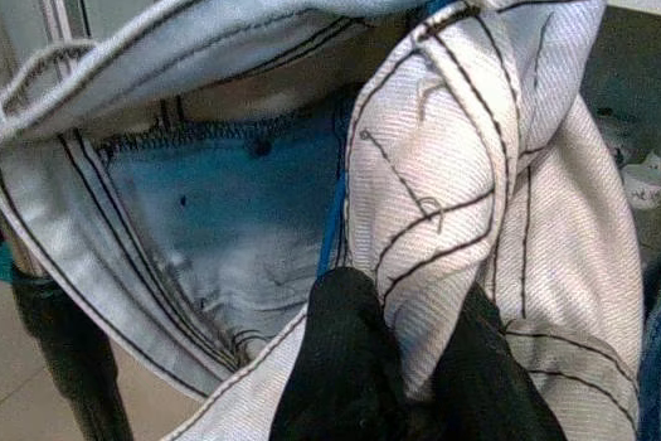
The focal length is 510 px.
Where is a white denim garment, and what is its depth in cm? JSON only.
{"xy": [482, 177], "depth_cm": 6.5}
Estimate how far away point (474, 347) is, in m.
0.07
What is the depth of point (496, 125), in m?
0.07
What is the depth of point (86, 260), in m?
0.15
